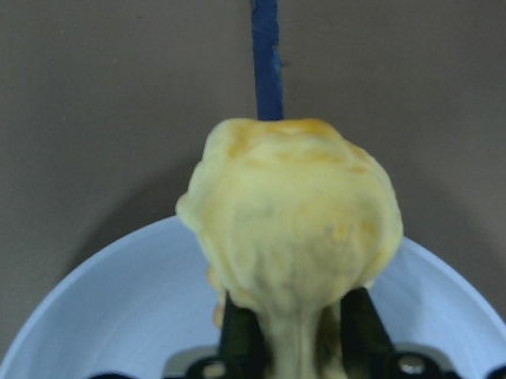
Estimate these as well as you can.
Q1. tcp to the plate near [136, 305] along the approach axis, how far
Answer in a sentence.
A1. The approach-axis offset between the TCP and the plate near [136, 305] is 1.7 inches.

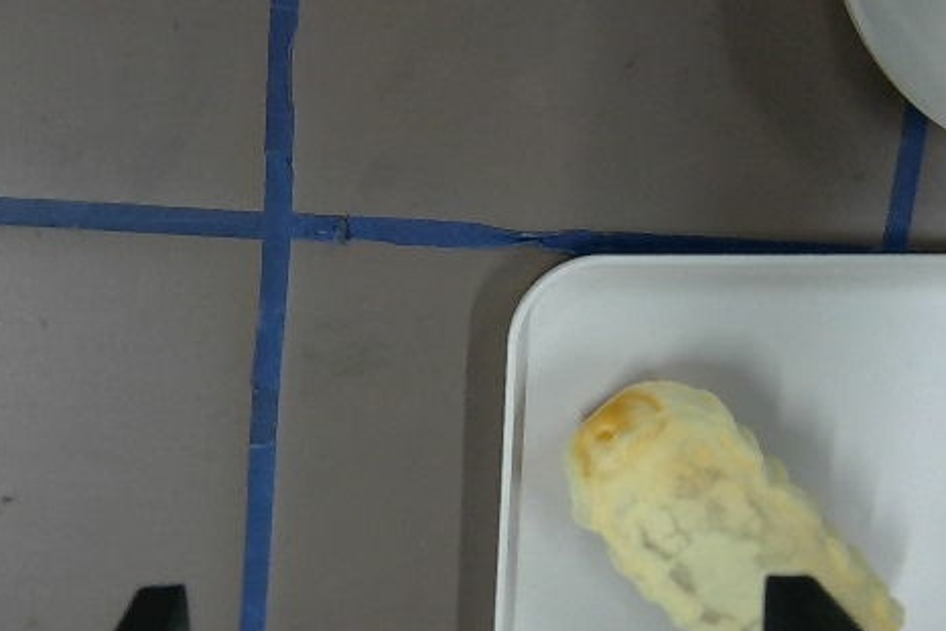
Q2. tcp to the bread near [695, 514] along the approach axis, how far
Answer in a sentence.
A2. The approach-axis offset between the TCP and the bread near [695, 514] is 6.6 inches.

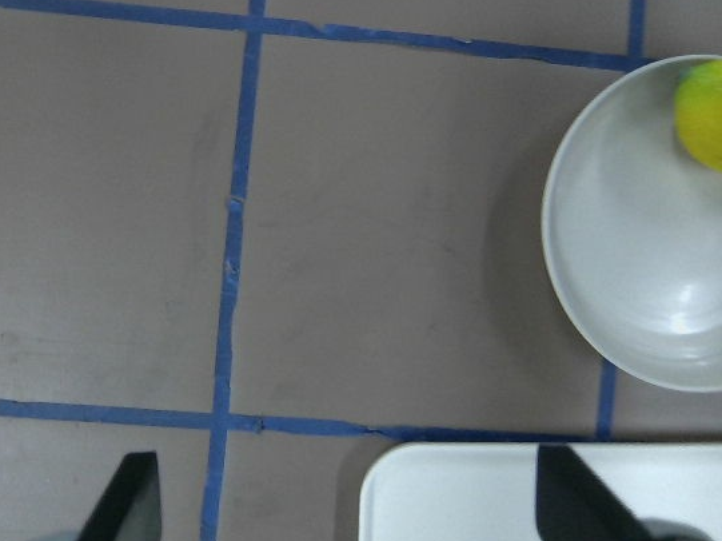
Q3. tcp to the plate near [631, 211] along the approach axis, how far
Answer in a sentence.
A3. The approach-axis offset between the TCP and the plate near [631, 211] is 9.1 inches.

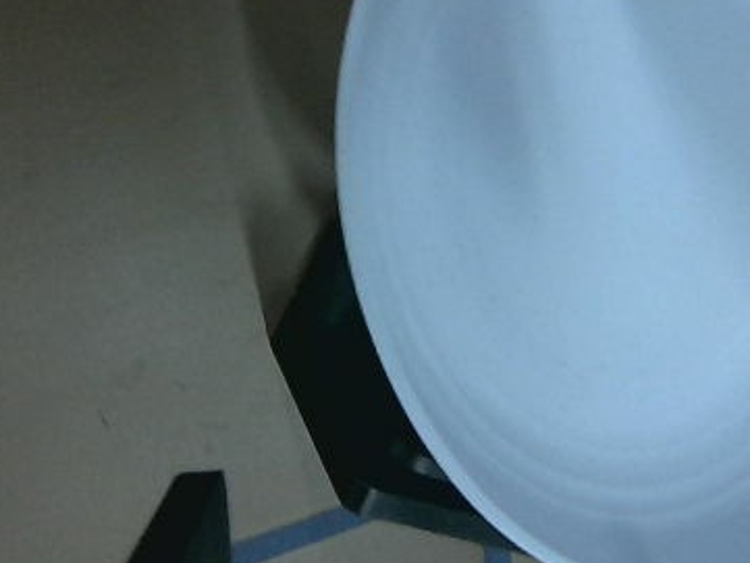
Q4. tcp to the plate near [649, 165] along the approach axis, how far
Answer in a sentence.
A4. The approach-axis offset between the TCP and the plate near [649, 165] is 4.6 inches.

